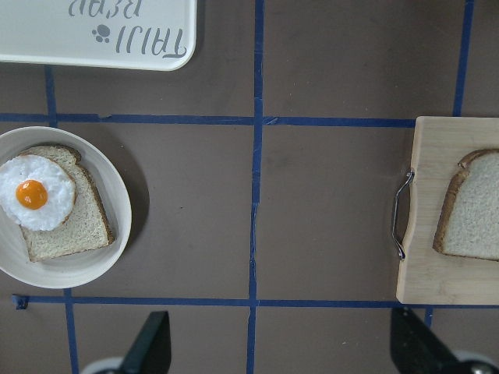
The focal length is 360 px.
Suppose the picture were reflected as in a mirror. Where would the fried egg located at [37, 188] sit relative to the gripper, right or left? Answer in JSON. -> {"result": "right"}
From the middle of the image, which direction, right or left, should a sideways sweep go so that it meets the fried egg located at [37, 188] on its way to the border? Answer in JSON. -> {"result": "left"}
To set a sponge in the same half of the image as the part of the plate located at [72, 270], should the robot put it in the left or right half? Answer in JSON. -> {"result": "left"}
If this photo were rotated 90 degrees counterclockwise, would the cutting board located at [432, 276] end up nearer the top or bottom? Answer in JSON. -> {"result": "top"}
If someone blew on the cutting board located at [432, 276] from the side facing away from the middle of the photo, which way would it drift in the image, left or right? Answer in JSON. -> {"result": "left"}
